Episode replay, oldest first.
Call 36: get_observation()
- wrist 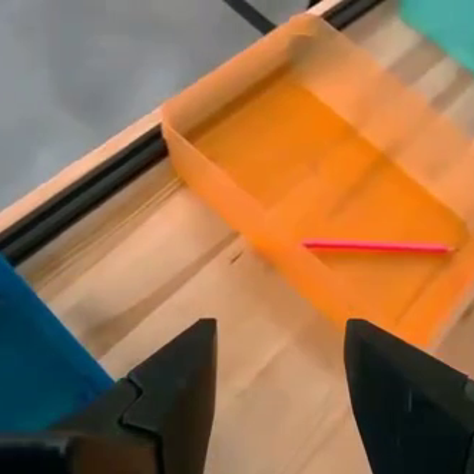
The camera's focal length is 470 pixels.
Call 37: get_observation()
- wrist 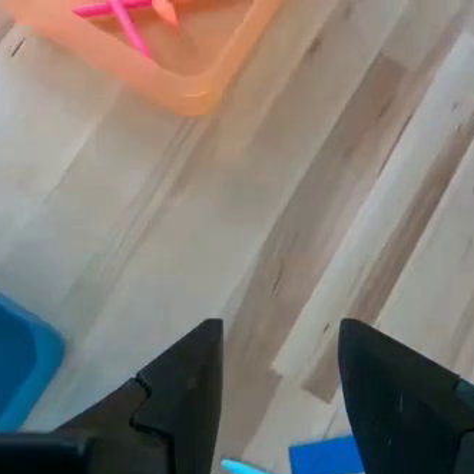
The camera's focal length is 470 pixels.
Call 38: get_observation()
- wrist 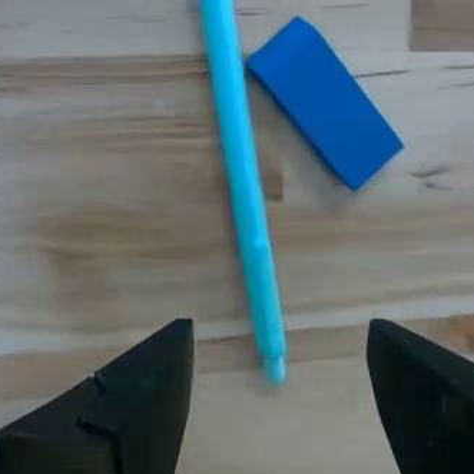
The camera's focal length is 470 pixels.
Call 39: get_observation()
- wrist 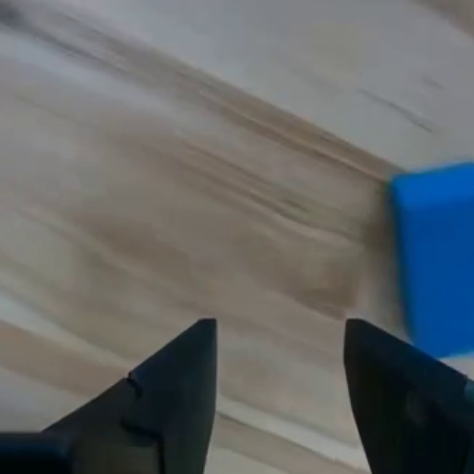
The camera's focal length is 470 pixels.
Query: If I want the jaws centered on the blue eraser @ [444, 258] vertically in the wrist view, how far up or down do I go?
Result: up 1.5 cm
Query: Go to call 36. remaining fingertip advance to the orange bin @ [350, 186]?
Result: roughly 33.4 cm
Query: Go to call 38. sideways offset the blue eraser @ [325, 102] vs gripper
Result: right 1.3 cm
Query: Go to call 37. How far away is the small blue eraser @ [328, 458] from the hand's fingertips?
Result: roughly 20.6 cm
